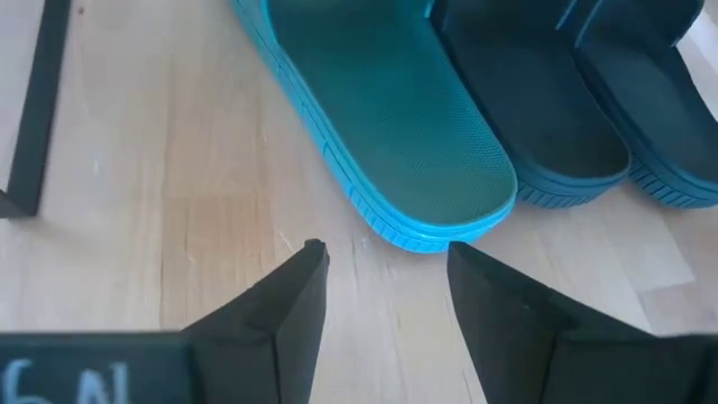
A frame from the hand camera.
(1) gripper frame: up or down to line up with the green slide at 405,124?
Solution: up
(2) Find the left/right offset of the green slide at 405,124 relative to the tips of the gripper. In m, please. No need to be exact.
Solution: right 0.01m
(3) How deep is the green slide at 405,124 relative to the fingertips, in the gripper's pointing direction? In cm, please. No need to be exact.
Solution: 8cm
